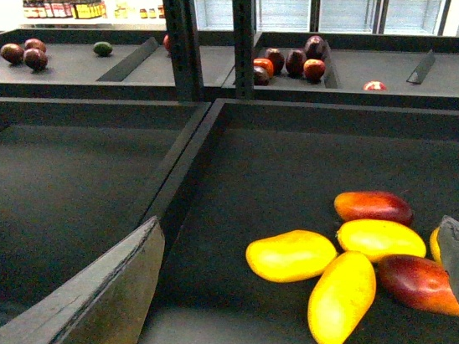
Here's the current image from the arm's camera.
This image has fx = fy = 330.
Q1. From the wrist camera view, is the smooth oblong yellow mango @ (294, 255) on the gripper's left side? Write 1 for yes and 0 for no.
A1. 0

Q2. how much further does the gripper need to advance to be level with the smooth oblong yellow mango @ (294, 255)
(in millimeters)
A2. Roughly 244 millimeters.

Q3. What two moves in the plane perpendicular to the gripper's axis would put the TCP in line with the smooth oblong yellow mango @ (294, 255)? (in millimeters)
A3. Right: 30 millimeters / down: 280 millimeters.

